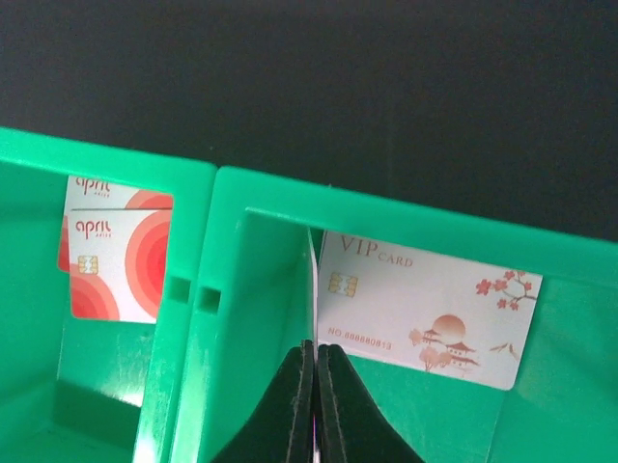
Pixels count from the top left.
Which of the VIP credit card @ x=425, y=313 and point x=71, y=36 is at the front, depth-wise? That's the VIP credit card @ x=425, y=313.
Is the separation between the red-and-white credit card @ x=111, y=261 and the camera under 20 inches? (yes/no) Yes.
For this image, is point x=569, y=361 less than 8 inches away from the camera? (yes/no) Yes.
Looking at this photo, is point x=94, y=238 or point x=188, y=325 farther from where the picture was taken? It's point x=94, y=238.
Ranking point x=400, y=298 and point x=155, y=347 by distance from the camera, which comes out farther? Looks like point x=400, y=298.
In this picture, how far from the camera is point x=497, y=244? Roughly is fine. 3 inches.
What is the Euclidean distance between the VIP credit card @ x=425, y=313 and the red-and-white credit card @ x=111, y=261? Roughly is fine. About 6 inches apart.
